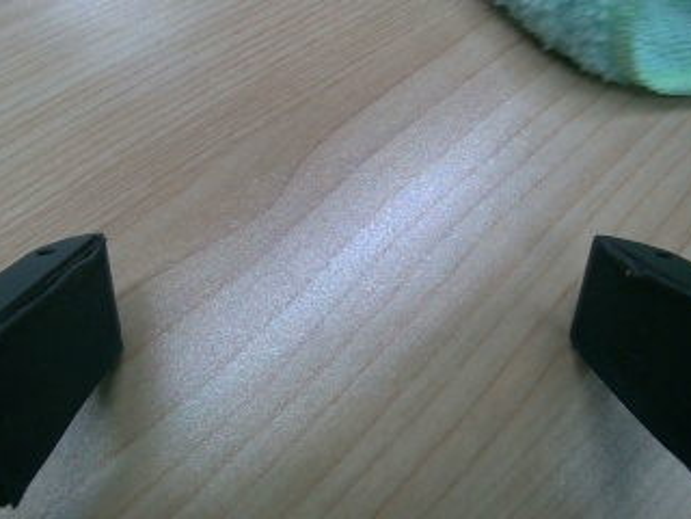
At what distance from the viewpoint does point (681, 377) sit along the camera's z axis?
0.068 metres

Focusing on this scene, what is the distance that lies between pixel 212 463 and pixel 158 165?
0.068 metres

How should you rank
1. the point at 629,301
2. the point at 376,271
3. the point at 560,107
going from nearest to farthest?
1. the point at 629,301
2. the point at 376,271
3. the point at 560,107

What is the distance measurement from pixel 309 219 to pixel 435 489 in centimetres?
6.0

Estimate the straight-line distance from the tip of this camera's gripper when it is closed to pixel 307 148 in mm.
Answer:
36

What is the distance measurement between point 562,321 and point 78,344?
0.093 m

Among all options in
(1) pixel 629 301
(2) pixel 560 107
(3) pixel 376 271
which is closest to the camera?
(1) pixel 629 301

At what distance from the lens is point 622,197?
11.5cm

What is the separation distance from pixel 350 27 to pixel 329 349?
0.090 m

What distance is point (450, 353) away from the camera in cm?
9.7

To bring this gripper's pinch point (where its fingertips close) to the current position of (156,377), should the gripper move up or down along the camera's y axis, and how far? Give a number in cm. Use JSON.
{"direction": "down", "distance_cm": 1.7}

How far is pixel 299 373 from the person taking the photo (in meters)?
0.093

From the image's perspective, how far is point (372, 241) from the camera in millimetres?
105

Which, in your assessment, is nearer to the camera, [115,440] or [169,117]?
[115,440]

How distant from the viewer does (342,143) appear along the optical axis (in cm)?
11.5

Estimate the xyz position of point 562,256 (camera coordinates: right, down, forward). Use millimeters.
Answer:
(48, -1, 107)

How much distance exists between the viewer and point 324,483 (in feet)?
0.281

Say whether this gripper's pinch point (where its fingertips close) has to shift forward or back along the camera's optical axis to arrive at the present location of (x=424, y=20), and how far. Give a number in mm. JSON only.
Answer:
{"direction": "forward", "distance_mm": 20}

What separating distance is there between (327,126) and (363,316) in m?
0.049

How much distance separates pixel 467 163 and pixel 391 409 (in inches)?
2.40

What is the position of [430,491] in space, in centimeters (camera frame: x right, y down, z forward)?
(1.5, 4.3, 8.7)

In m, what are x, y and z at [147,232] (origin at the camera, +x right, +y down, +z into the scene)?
(-0.044, -0.006, 0.102)

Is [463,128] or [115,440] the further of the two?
[463,128]

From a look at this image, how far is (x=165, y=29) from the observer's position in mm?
125

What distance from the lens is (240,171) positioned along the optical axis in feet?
0.360

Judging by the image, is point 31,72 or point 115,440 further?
point 31,72

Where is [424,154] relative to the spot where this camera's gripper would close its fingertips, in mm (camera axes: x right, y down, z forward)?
(16, -32, 2)
